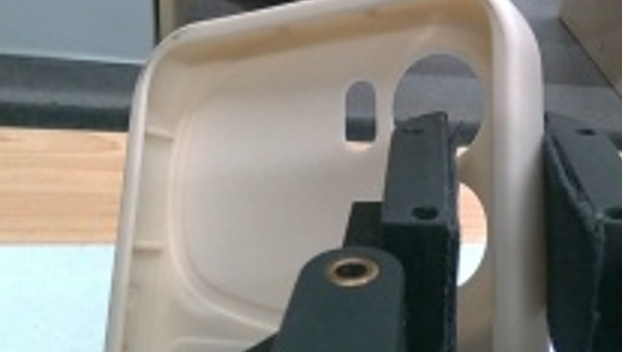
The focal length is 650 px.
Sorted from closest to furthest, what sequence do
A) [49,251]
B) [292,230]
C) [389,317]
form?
[389,317] < [292,230] < [49,251]

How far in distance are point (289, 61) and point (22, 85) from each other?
1307 mm

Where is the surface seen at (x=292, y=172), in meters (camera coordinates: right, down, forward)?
(-0.004, -0.001, 0.161)

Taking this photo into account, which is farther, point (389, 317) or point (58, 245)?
point (58, 245)

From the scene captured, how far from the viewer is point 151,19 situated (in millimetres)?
1317

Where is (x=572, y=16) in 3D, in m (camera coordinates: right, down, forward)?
(0.819, -0.500, 1.921)

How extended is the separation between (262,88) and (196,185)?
2.9 cm

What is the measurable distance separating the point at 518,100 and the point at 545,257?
24 millimetres

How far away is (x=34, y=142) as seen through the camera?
1.120ft

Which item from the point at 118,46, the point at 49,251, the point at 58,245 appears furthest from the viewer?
the point at 118,46

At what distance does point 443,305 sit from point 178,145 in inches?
4.10

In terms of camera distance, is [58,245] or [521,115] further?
[58,245]

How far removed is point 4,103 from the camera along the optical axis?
131.8cm

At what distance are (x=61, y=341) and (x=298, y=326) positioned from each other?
0.190 metres

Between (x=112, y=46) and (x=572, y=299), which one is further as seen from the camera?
(x=112, y=46)

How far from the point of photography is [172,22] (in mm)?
1344

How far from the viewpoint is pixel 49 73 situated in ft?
4.509

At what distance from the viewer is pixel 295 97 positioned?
163 millimetres

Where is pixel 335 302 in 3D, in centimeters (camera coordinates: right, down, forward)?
(0.3, 1.3, 6.9)

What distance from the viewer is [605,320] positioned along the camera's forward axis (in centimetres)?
7.5

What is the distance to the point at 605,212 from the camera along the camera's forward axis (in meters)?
0.075

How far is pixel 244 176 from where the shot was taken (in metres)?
0.164

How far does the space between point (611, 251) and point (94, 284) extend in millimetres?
215
